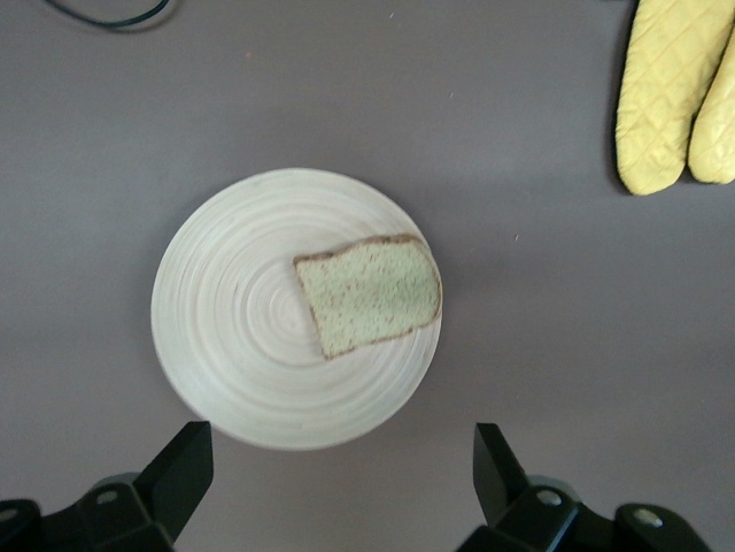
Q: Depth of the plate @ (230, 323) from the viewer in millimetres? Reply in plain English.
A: Its depth is about 474 mm.
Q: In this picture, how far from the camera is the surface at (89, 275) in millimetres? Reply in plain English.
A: It's roughly 461 mm from the lens.
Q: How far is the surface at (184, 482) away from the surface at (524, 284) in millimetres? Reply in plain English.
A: They're about 490 mm apart.
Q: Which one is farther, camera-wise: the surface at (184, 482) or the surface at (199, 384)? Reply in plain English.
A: The surface at (199, 384) lies farther out.
